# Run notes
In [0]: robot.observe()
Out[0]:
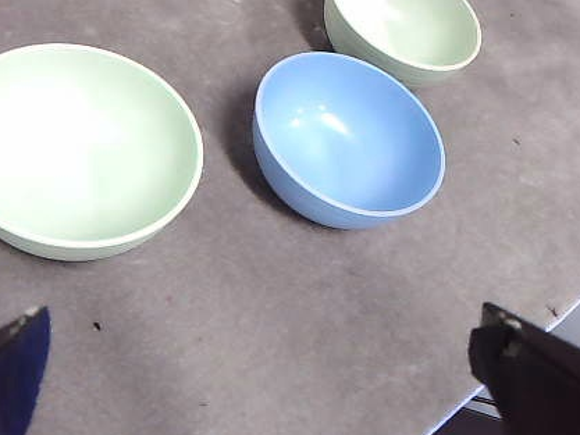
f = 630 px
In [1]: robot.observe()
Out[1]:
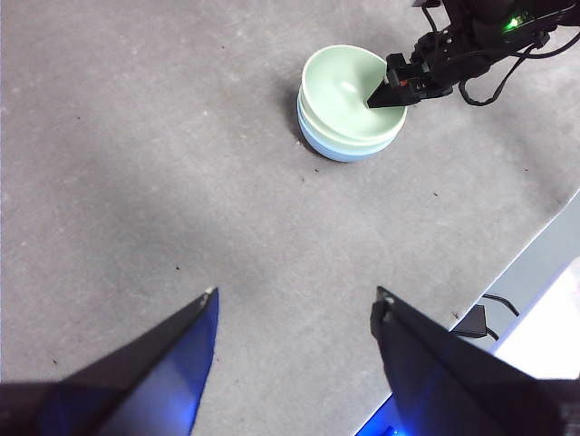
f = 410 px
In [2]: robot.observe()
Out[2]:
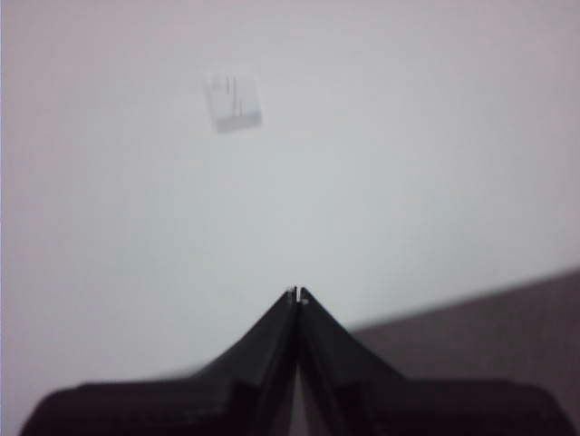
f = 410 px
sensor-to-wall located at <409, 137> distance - 83 cm
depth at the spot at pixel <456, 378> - 67 cm
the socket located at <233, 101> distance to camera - 75 cm
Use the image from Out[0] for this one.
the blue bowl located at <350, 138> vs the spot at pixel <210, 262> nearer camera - the spot at pixel <210, 262>
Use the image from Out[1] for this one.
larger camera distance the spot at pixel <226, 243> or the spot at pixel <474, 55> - the spot at pixel <226, 243>
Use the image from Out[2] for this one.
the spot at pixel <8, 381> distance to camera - 76 cm
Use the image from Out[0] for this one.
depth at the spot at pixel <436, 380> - 41 cm
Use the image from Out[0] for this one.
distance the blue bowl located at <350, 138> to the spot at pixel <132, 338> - 22 cm
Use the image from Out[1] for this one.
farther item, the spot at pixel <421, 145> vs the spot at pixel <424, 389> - the spot at pixel <421, 145>
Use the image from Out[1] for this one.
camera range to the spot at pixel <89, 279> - 45 cm
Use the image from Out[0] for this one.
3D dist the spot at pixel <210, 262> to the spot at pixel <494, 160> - 28 cm
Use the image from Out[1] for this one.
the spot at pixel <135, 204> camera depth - 49 cm
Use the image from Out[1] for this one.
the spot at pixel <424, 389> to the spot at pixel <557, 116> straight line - 73 cm
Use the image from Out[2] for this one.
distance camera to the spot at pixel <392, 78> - 80 cm
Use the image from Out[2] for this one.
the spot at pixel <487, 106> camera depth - 85 cm
